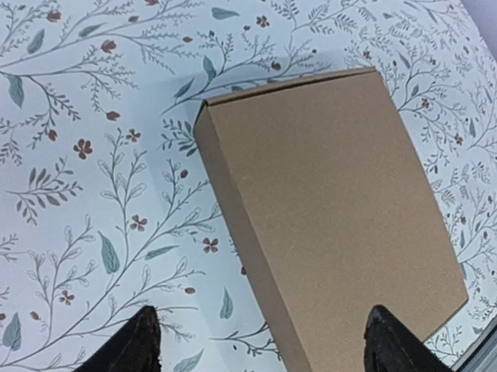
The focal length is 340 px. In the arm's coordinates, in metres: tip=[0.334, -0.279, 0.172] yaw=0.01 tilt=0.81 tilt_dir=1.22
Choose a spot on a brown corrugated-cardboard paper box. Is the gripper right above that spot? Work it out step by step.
Brown corrugated-cardboard paper box: pixel (332, 215)
Going straight down, the gripper lands at: (182, 280)
Gap right in the image ≈ 0.103 m
Gap up in the image ≈ 0.052 m
Image right, in the arm's axes = (cos(yaw), sin(yaw)) = (cos(0.01), sin(0.01)) = (1.000, 0.010)
Image up, in the arm's axes = (-sin(yaw), cos(yaw)) = (-0.010, 1.000)
Move = gap right × image right + gap up × image up = 0.103 × (1.000, 0.010) + 0.052 × (-0.010, 1.000) = (0.102, 0.053) m
New position = tip + move = (0.334, -0.279) + (0.102, 0.053) = (0.436, -0.226) m
Length of the move = √(0.102² + 0.053²) = 0.115 m
Lined up (within 0.02 m)? 0.115 ≥ 0.02, so no
